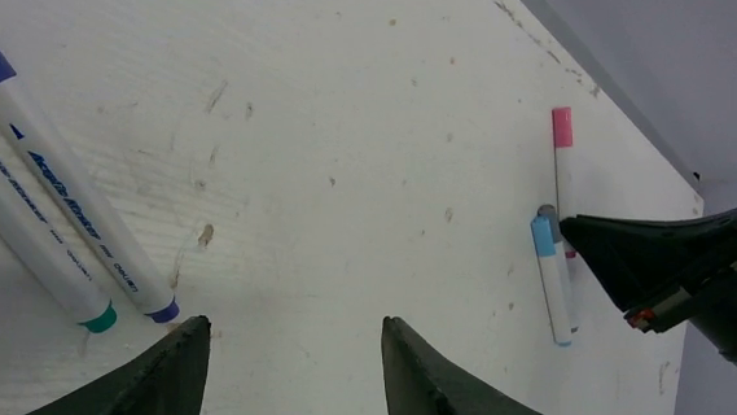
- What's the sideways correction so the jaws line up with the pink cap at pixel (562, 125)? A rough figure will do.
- 190 millimetres right
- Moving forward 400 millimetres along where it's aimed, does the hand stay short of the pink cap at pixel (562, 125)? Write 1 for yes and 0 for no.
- 0
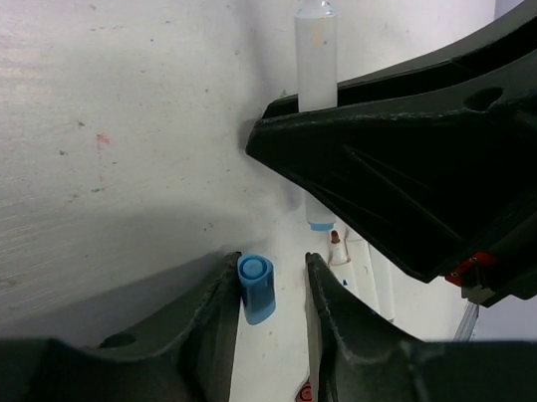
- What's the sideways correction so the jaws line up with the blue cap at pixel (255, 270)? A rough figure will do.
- 7 millimetres left
